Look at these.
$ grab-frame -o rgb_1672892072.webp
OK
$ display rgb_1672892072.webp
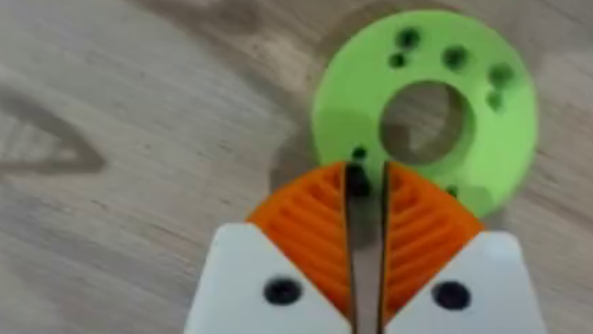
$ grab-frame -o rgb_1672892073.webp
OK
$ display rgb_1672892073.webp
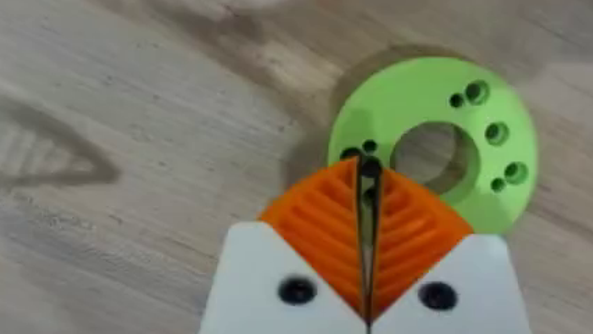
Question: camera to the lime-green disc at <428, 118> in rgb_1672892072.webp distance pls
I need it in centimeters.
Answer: 21.1

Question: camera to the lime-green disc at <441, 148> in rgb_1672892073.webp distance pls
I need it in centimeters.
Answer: 21.0

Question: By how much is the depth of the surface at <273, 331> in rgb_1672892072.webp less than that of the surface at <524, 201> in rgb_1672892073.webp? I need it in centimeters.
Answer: 7.0

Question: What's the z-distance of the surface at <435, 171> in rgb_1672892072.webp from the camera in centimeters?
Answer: 20.8

